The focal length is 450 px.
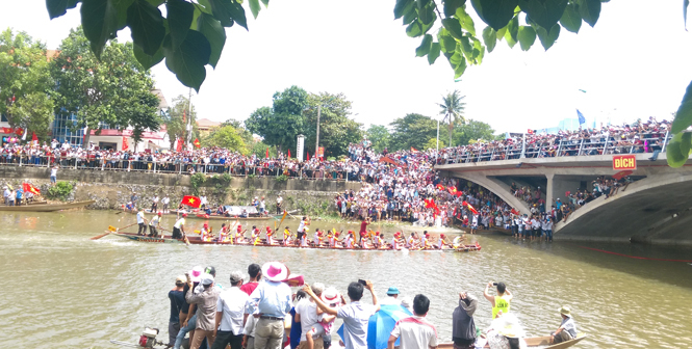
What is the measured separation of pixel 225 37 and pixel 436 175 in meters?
36.8

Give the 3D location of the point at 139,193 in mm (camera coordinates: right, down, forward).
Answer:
(-14786, 1382, 32312)

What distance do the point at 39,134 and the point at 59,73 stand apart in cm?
723

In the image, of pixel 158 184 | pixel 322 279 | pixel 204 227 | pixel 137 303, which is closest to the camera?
pixel 137 303

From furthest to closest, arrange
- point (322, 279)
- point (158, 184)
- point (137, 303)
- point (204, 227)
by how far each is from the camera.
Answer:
point (158, 184), point (204, 227), point (322, 279), point (137, 303)

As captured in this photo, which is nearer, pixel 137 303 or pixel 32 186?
pixel 137 303

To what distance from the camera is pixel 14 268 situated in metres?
14.1

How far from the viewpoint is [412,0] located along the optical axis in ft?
9.29

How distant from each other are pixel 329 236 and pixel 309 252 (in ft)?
5.79

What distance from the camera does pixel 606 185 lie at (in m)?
24.3

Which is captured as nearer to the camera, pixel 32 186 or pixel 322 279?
pixel 322 279

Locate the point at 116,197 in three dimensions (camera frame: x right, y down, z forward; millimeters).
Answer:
(-16328, 1662, 31969)

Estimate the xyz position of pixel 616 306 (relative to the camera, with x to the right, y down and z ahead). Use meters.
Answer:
(8.53, 4.18, 14.19)

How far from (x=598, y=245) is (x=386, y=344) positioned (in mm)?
26139

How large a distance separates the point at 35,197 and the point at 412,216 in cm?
2496

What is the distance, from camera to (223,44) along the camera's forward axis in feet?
6.01

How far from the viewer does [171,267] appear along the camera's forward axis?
1566cm

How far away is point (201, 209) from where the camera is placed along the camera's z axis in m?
31.0

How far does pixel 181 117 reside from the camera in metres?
54.9

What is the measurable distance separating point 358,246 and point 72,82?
30.2 meters

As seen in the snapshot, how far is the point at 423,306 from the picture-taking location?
5.15 m

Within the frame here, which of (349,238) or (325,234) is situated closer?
(349,238)

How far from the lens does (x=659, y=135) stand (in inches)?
820
